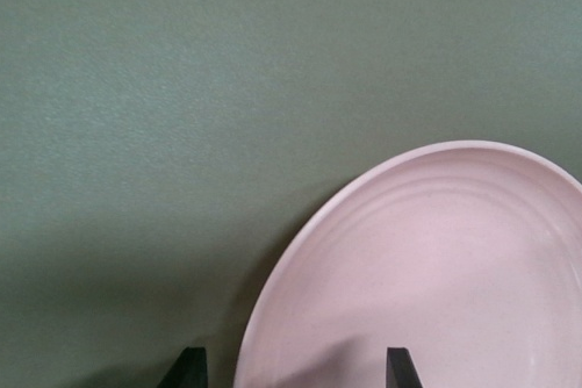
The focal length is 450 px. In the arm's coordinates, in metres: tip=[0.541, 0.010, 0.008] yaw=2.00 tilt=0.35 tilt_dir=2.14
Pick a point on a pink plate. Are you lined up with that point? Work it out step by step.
Pink plate: pixel (466, 253)
Where the gripper would land: (289, 359)
Gap right in the picture: about 0.083 m
Gap up in the picture: about 0.033 m
Picture right, in the arm's axes = (cos(yaw), sin(yaw)) = (cos(2.00), sin(2.00)) = (-0.416, 0.909)
Picture up, in the arm's axes = (-sin(yaw), cos(yaw)) = (-0.909, -0.416)
Move = gap right * picture right + gap up * picture up = 0.083 * (-0.416, 0.909) + 0.033 * (-0.909, -0.416) = (-0.065, 0.062) m
New position = tip + move = (0.541, 0.010) + (-0.065, 0.062) = (0.476, 0.072) m
Distance to move = sqrt((-0.065)^2 + 0.062^2) = 0.090 m
Lined up (within 0.02 m)? 0.090 >= 0.02, so no
